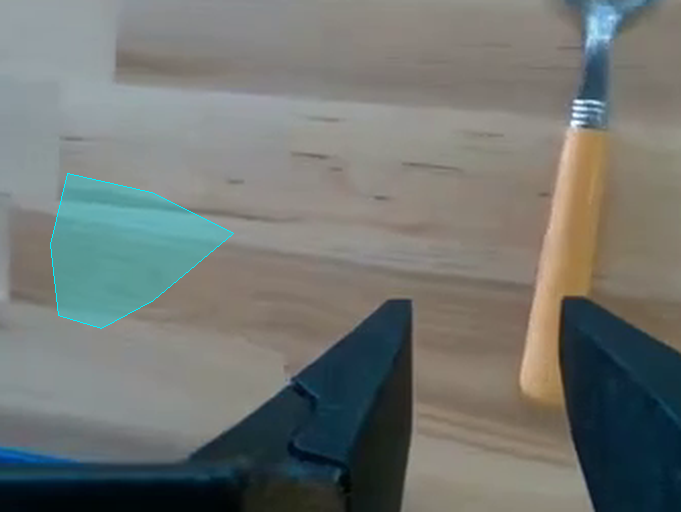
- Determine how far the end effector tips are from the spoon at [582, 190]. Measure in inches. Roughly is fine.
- 5 inches.
